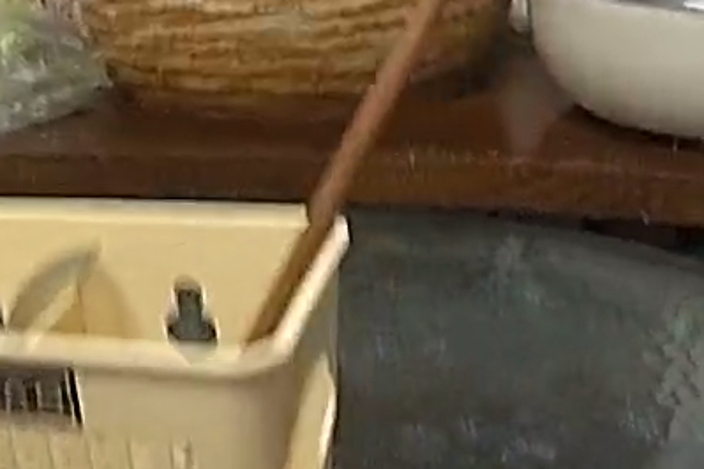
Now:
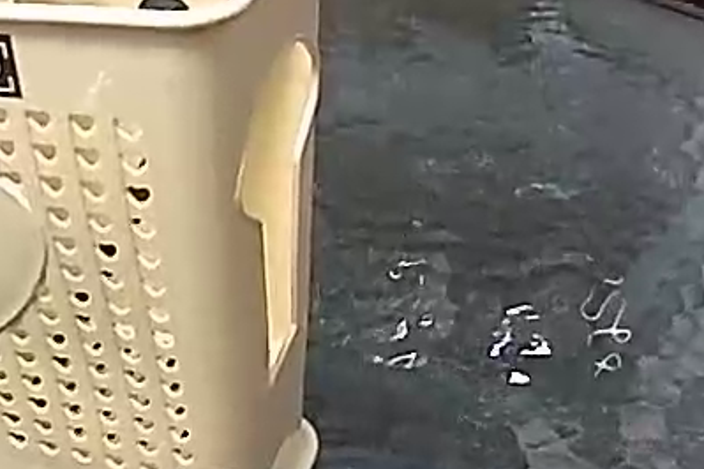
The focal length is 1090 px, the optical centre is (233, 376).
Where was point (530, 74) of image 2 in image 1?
[504, 334]
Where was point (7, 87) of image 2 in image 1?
[66, 414]
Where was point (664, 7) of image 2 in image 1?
[626, 255]
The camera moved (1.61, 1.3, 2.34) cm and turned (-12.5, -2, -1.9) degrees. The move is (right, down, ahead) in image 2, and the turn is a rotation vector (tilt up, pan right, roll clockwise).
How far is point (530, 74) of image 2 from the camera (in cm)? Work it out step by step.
In image 1: (504, 334)
Lens distortion: too large to triangulate
Depth by eye ≈ 47.9 cm
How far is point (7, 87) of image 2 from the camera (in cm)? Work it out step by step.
In image 1: (66, 414)
Lens distortion: too large to triangulate
Depth by eye ≈ 18.8 cm
